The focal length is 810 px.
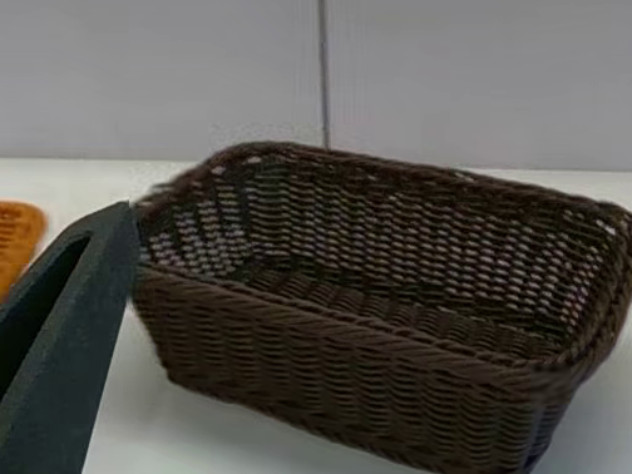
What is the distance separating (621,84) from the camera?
0.674 meters

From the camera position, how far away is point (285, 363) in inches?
16.76

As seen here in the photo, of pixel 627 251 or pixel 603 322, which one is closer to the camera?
pixel 603 322

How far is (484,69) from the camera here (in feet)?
2.254

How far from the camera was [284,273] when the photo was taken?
0.576 metres

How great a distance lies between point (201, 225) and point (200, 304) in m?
0.133

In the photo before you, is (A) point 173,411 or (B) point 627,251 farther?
(A) point 173,411

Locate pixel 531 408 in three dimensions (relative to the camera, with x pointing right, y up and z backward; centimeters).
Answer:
(9.8, -7.8, -36.0)

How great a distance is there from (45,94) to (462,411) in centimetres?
54.0

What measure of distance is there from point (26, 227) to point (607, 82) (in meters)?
0.473

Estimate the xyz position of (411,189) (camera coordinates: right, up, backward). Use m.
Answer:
(0.064, 0.031, -0.534)

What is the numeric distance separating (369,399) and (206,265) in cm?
18.1

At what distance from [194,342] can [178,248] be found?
0.089m

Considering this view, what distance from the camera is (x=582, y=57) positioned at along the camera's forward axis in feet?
2.187

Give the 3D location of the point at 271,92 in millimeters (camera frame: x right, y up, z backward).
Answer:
(-38, 129, -729)

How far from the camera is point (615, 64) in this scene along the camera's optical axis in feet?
2.186

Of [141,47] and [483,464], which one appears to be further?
[141,47]

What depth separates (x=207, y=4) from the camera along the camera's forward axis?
2.277 ft

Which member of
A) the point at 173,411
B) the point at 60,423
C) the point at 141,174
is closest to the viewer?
the point at 60,423

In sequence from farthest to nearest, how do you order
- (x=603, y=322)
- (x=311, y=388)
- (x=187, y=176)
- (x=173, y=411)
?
(x=187, y=176) → (x=173, y=411) → (x=311, y=388) → (x=603, y=322)

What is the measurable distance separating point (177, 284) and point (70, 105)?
40.3cm

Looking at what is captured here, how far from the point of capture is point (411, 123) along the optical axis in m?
0.725

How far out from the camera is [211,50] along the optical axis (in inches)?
28.17
